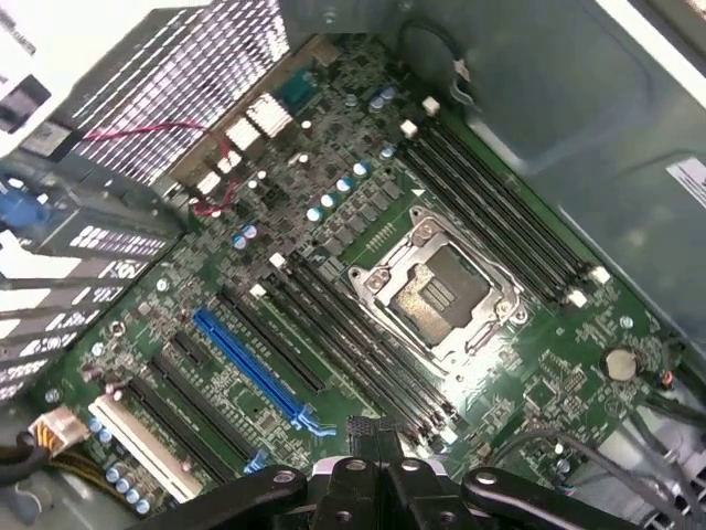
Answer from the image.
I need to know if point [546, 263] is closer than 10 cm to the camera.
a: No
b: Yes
a
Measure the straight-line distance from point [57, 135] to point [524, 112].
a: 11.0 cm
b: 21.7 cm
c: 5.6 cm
b
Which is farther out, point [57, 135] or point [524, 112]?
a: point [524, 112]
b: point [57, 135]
a
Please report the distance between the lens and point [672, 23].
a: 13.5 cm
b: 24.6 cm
a
